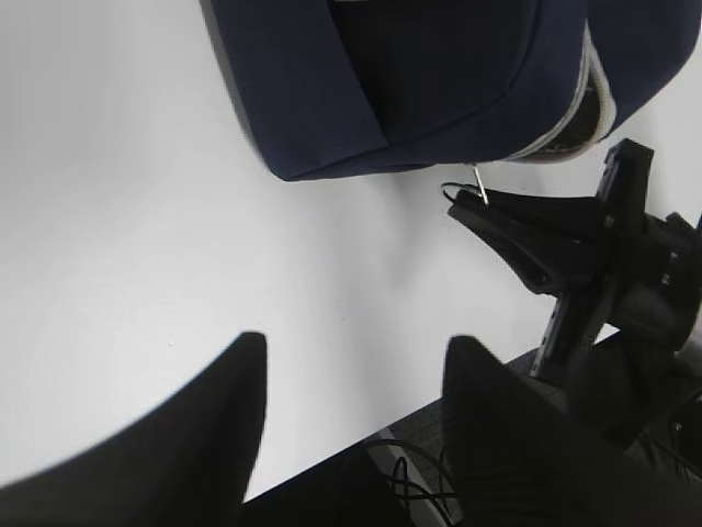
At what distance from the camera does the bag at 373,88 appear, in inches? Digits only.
9.1
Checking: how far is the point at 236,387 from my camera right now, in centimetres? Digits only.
9.1
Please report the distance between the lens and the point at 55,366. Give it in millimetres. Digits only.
308
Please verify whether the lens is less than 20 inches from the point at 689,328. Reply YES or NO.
YES
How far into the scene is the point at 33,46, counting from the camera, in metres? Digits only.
0.296
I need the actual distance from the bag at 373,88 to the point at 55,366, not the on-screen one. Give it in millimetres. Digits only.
235
